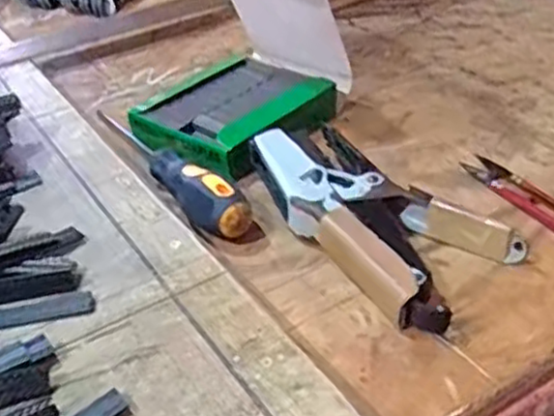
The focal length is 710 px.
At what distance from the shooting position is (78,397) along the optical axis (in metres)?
0.324

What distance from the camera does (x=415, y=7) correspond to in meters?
0.771

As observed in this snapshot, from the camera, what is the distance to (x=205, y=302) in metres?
0.374

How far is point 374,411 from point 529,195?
0.671ft

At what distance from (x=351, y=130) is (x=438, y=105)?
0.080 meters

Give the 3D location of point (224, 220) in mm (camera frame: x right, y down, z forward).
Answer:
(-32, 7, 432)

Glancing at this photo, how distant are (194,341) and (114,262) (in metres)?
0.082

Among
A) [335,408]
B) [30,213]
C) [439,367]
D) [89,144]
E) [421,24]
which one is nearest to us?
[335,408]

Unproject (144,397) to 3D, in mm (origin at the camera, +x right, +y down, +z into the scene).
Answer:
(-61, 86, 324)

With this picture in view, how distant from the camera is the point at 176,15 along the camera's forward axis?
0.750 metres

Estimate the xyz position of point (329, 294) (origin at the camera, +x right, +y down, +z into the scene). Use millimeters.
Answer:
(30, 49, 406)

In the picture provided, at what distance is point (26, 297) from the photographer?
1.254 ft

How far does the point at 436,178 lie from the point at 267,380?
0.758 feet

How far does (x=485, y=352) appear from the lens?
0.364 m

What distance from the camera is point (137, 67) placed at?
696mm

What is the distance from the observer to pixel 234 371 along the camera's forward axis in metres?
0.332

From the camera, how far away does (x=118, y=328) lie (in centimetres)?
36.2

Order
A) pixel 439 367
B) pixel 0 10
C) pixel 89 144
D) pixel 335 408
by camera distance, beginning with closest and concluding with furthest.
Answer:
pixel 335 408 < pixel 439 367 < pixel 89 144 < pixel 0 10

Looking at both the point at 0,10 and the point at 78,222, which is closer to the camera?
the point at 78,222

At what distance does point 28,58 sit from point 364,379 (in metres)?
0.499

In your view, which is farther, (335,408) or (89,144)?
(89,144)

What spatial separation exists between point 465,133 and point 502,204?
0.096 metres

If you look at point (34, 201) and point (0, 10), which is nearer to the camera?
point (34, 201)
